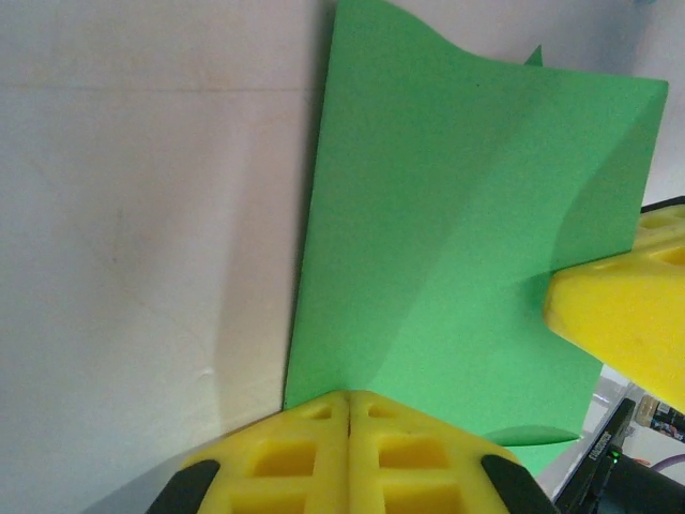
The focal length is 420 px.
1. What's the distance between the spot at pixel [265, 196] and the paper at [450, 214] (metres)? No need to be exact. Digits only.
0.05
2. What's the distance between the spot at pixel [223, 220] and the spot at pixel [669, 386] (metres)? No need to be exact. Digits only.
0.10
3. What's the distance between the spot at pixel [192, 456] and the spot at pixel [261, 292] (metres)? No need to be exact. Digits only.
0.03
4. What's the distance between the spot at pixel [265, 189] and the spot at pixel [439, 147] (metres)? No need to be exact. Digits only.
0.04
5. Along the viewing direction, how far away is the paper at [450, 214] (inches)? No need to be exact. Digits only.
4
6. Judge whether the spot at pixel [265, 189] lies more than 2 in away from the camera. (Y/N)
Y
